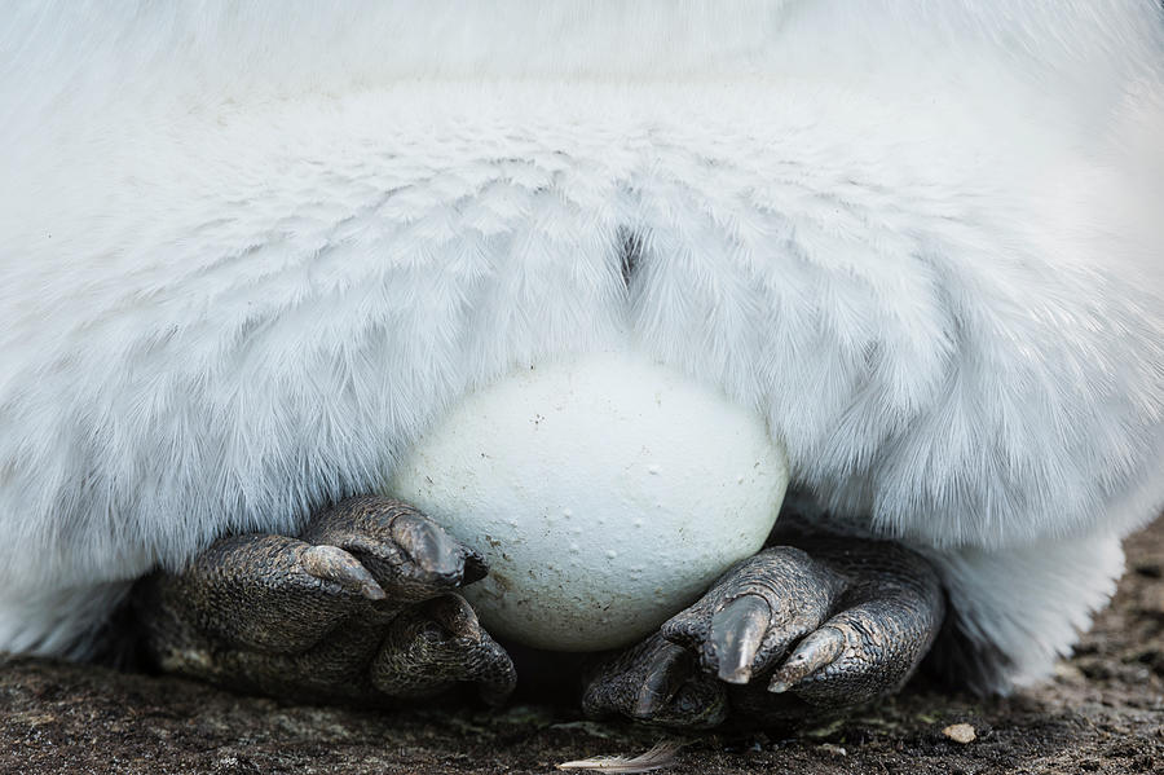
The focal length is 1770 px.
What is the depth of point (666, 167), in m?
0.418
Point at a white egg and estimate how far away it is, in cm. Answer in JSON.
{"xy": [596, 494], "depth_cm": 42.0}
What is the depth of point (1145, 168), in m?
0.460
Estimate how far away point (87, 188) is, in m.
0.426
